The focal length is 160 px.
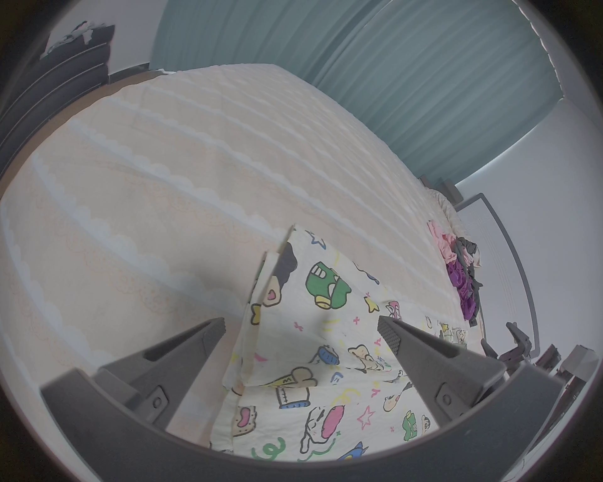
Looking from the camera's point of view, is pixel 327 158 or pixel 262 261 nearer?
pixel 262 261

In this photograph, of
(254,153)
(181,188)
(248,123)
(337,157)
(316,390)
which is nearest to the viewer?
(316,390)

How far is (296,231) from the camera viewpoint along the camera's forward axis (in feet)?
0.503

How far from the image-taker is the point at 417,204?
604 millimetres

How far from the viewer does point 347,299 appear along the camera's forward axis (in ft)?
0.491

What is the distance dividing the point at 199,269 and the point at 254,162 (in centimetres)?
14.5

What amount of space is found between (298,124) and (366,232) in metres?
0.280

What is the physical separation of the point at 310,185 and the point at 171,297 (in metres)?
0.208

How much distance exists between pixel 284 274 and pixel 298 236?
42 millimetres

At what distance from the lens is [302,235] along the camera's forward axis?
15.5 centimetres

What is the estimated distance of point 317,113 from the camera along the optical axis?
44.2 cm

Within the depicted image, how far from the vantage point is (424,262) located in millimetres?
362

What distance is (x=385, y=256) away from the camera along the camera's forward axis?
10.01 inches

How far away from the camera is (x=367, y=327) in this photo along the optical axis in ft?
0.515

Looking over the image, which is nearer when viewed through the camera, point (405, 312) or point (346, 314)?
point (346, 314)

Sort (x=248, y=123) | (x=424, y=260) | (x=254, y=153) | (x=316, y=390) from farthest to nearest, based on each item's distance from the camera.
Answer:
(x=424, y=260), (x=248, y=123), (x=254, y=153), (x=316, y=390)

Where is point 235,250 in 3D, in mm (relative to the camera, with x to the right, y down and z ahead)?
(-55, 8, 131)

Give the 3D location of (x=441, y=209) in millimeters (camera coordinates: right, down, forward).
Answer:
(1143, -262, 1057)

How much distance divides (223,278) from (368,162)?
505 mm

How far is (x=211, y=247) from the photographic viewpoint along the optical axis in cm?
12.1

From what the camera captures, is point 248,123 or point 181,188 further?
point 248,123

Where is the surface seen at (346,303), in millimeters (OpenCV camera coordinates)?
(44, 60, 149)

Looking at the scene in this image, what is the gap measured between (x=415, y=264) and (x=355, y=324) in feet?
0.865
